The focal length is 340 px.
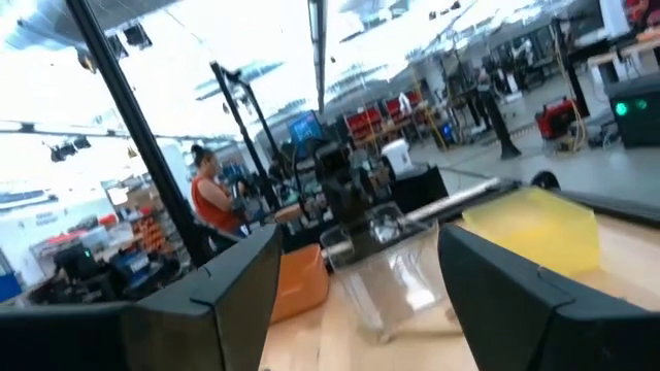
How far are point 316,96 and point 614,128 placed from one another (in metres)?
3.624

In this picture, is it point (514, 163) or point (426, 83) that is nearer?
point (514, 163)

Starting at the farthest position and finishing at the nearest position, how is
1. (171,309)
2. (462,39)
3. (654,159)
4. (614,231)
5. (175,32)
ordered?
(462,39)
(175,32)
(654,159)
(614,231)
(171,309)

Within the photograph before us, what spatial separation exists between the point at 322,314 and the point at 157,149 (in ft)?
1.649

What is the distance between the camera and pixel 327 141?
26.57 inches

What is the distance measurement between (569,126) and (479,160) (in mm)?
1156

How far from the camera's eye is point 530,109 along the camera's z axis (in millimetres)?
4910

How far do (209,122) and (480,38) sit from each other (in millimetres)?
4197

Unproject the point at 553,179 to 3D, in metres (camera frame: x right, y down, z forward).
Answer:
(0.468, -0.008, 0.687)

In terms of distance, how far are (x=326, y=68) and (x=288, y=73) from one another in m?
0.602

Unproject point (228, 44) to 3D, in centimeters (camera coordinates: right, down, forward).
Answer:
(-132.1, -184.9, 442.9)

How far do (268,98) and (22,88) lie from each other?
281.8cm

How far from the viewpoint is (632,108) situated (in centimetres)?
283.8

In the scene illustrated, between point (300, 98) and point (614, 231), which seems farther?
point (300, 98)

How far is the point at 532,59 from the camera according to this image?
4.924m

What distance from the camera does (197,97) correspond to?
176.59 inches

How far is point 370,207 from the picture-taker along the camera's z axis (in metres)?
0.770

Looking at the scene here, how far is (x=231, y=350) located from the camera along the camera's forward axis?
0.063 metres

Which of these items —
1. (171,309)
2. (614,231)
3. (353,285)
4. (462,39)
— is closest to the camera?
(171,309)

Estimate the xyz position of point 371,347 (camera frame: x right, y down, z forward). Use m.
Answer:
(0.059, 0.219, 0.444)

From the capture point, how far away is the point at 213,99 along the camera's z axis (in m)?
4.553

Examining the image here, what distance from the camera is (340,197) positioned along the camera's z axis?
1.891ft

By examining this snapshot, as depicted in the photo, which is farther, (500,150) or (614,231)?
(500,150)
